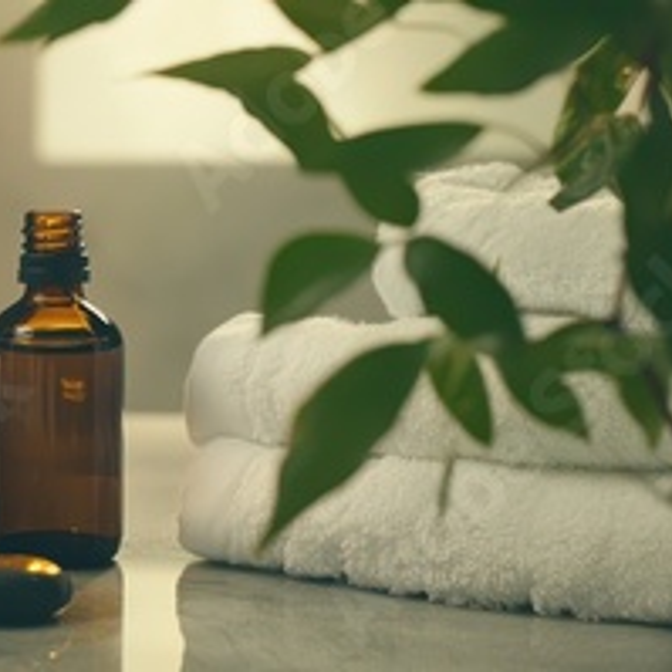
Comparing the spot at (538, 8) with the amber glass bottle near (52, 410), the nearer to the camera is the spot at (538, 8).
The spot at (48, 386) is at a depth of 1143 mm.
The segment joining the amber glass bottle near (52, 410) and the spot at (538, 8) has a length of 373 mm.
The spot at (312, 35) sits 851 mm from the camera.
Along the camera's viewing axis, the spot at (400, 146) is 814 mm out.
